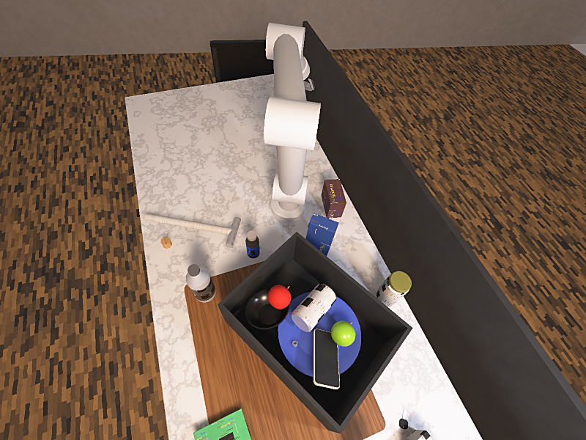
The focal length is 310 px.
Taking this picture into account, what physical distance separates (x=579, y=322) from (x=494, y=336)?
1705 mm

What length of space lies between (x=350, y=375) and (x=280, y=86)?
0.79 metres

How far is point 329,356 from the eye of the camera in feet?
2.59

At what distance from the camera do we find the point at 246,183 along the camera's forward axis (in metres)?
1.21

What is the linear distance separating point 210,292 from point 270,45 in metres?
0.77

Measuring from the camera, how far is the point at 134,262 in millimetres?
1962

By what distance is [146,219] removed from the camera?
1084 mm

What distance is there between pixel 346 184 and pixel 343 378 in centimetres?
85.9

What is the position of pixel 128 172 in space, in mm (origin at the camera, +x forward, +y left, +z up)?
(2336, 1239, 356)

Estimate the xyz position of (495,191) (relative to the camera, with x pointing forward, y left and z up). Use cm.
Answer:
(246.5, -160.9, 22.4)

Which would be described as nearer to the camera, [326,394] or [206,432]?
[206,432]

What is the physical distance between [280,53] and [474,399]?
1.19m

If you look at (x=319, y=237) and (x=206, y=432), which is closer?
(x=206, y=432)

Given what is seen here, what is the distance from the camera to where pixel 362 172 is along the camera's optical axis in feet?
4.21

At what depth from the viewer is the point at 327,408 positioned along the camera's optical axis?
0.83 m

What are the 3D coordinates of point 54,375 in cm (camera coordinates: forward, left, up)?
(160.9, 123.6, -80.7)

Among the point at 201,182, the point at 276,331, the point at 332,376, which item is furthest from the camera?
the point at 201,182

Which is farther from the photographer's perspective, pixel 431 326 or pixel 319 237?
pixel 431 326

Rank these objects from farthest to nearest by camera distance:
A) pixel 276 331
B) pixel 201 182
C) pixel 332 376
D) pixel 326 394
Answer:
pixel 201 182, pixel 276 331, pixel 326 394, pixel 332 376

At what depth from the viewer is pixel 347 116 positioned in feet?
4.19

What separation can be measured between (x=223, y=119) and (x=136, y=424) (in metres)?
1.52

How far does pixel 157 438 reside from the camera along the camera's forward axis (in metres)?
1.50

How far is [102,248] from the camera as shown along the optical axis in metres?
2.00
